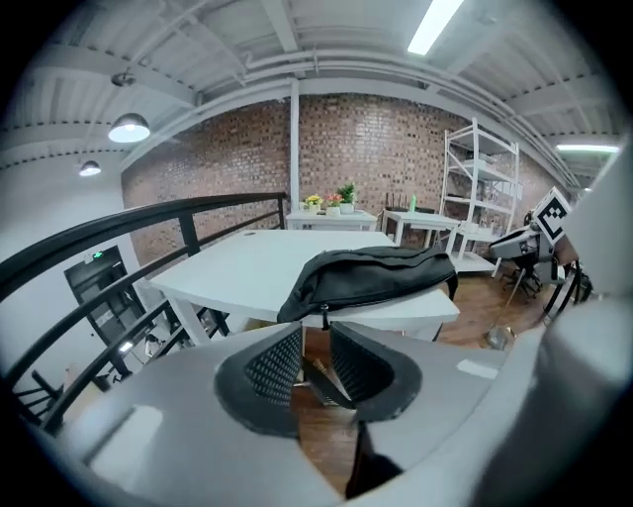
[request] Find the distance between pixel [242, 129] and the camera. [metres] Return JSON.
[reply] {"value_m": 1.74}
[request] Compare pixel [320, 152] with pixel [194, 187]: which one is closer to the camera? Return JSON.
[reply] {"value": "pixel [320, 152]"}
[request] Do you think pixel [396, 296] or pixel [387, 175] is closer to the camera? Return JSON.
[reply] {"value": "pixel [396, 296]"}
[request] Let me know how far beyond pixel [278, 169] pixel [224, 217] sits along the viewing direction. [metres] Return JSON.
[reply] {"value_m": 0.35}
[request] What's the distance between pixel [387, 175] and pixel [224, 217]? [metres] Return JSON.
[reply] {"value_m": 2.63}
